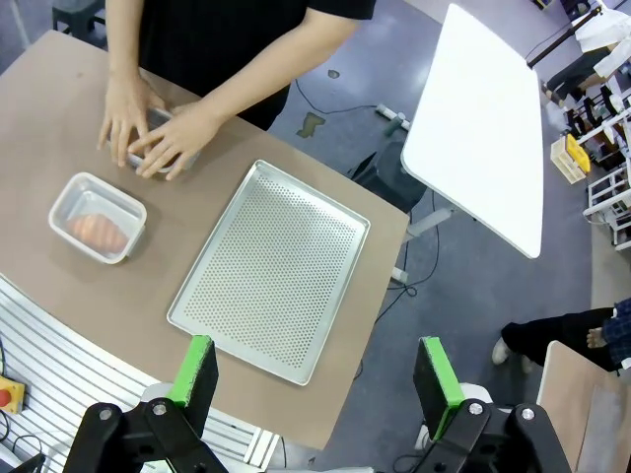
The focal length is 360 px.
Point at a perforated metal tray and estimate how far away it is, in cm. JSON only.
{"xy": [263, 288], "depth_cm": 71.7}
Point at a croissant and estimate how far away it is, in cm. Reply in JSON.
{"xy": [95, 231], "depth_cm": 59.0}
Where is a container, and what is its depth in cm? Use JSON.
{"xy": [86, 196], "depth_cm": 63.7}
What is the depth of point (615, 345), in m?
1.12
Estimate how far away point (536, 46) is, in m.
3.64
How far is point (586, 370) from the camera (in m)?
1.18
